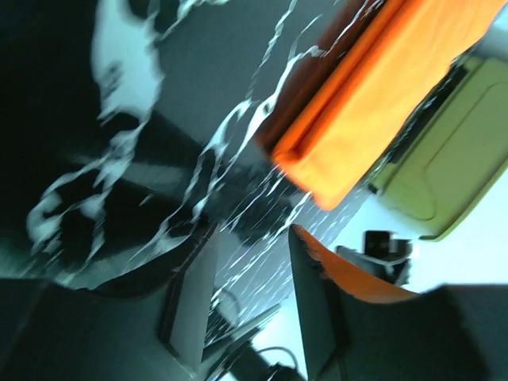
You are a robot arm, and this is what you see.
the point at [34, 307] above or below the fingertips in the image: below
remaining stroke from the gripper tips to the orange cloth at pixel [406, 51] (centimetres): 8.1
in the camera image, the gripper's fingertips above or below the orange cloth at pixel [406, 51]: below
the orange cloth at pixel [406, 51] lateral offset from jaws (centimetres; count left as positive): -8.2
